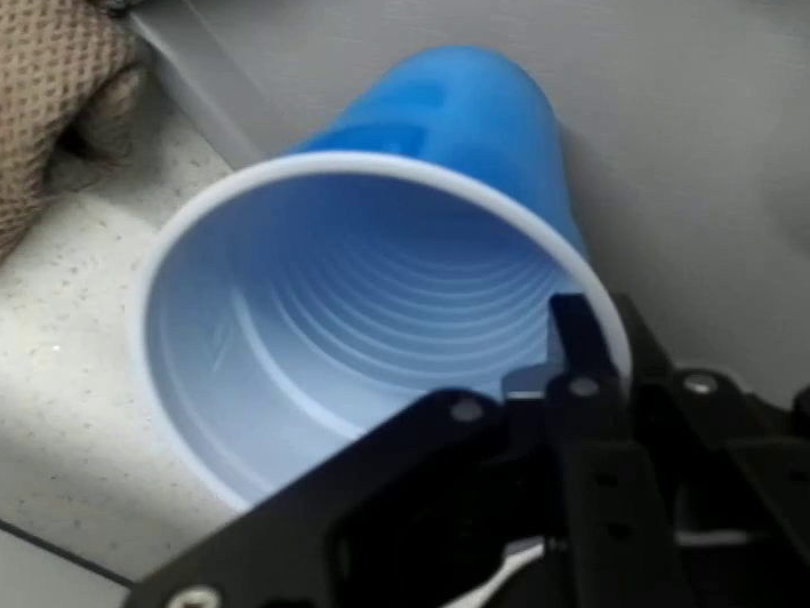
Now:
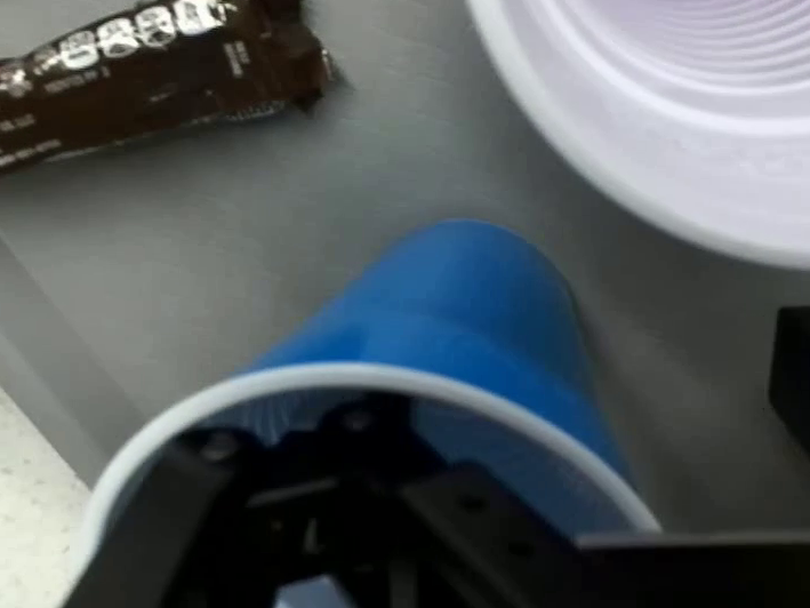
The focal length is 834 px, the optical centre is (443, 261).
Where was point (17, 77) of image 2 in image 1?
out of view
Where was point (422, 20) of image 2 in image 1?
out of view
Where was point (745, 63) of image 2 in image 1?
out of view
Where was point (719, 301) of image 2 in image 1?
out of view
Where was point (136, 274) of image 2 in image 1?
[326, 52]
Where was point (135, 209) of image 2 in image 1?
out of view
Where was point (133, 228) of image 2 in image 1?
[320, 7]
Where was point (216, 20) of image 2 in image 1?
out of view
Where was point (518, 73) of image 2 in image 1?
out of view
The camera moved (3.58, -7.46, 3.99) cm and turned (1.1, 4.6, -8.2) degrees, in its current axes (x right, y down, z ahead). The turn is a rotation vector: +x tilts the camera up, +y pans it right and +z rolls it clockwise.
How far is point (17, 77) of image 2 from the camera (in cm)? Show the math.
In image 1: out of view, so can't triangulate
Estimated depth ≈ 17.9 cm
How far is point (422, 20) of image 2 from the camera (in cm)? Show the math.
In image 1: out of view, so can't triangulate
Estimated depth ≈ 20.2 cm
